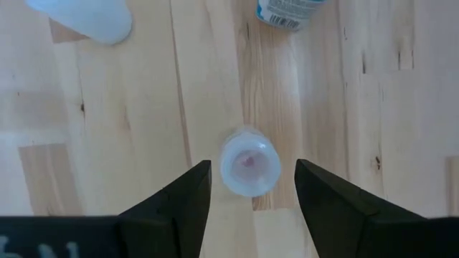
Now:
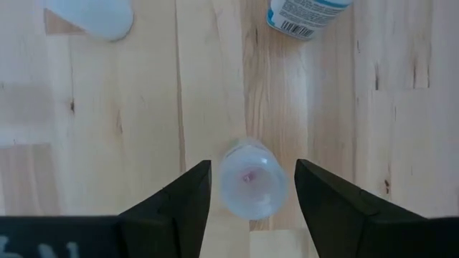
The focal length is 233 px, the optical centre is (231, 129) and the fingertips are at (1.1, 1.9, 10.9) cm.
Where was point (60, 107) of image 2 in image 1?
[72, 108]
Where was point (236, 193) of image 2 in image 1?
[235, 175]
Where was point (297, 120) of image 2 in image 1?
[291, 107]
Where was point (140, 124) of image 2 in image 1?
[145, 120]
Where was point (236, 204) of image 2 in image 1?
[236, 184]
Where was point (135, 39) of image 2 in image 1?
[134, 41]
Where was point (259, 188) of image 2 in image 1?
[258, 170]
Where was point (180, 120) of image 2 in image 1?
[182, 114]
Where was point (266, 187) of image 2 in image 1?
[264, 169]
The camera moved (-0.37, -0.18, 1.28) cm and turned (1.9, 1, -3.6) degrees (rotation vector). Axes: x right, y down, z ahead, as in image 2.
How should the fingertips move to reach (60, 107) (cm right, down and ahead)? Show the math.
Same point in image 1: (72, 108)
Lens distortion: small
With the camera's turn undone = (72, 108) rotated by (-1.9, -1, 3.6) degrees = (68, 105)
Disparity in x = 68 − 60 = 8 px, too small to triangulate
Depth ≈ 15.9 cm
Right of the camera ≈ -11.8 cm
Down from the camera ≈ -1.6 cm
From the fingertips = (right, down, depth) − fingertips = (-11.8, -1.6, 15.9) − (1.1, 1.9, 10.9) = (-12.9, -3.5, 5.0) cm
If I closed now, would that point be between the fingertips? no
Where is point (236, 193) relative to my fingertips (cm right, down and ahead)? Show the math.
Same point in image 1: (235, 175)
Lens distortion: small
With the camera's turn undone = (235, 175) rotated by (-1.9, -1, 3.6) degrees = (228, 183)
Disparity in y = 183 − 193 = -10 px
Pixels from centre = 183 − 129 = 54 px
Depth = (focal length × move down − pixels from centre × move ahead) ÷ disparity = (233 × (-0.18) − 54 × 1.28) ÷ (-10) = (-41.94 − 69.12) ÷ (-10) = -111.06 ÷ (-10) = 11.1 cm
Right of the camera = (x − centre x) × depth ÷ focal length = (236 − 231) × 11.1 ÷ 233 = 0.2 cm
Down from the camera = (y − centre y) × depth ÷ focal length = (193 − 129) × 11.1 ÷ 233 = 3.0 cm
From the fingertips = (right, down, depth) − fingertips = (0.2, 3.0, 11.1) − (1.1, 1.9, 10.9) = (-0.9, 1.1, 0.2) cm
If I closed now, would that point be between the fingertips? maybe
